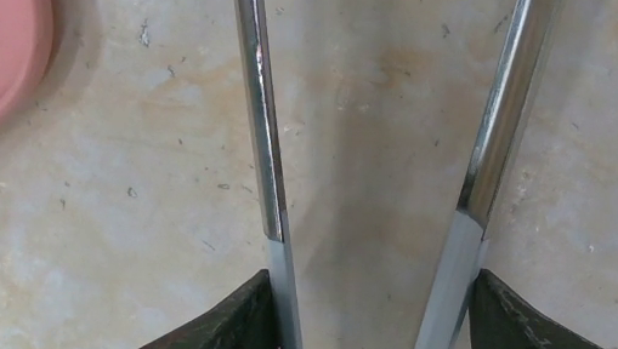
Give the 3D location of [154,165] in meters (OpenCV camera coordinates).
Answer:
(-0.045, -0.002, 0.166)

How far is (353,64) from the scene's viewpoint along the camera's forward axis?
5.82 inches

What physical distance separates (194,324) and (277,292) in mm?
35

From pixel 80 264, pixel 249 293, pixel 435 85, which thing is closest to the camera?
pixel 249 293

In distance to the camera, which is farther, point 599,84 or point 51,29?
point 51,29

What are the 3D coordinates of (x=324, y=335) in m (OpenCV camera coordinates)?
(0.005, 0.052, 0.168)

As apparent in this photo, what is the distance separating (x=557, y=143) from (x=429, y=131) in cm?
3.7

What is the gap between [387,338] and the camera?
16.4cm

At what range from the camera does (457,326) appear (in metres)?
0.159

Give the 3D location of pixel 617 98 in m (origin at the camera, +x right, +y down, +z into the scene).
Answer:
(0.085, -0.021, 0.135)

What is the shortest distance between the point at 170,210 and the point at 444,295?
0.088 metres

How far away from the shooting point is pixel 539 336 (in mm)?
89

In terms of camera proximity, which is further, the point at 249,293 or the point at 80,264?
the point at 80,264

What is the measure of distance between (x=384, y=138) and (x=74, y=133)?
9.2cm

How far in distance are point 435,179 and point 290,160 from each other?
0.043 metres

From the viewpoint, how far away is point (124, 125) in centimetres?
16.5

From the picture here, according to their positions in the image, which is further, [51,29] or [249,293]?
[51,29]

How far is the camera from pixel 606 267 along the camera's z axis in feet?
0.477

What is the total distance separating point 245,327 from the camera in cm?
10.5

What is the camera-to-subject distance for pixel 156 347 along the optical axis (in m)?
0.094

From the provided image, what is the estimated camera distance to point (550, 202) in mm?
145

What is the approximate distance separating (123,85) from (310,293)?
0.270 ft

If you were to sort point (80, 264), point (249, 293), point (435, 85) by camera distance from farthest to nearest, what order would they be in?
point (80, 264)
point (435, 85)
point (249, 293)
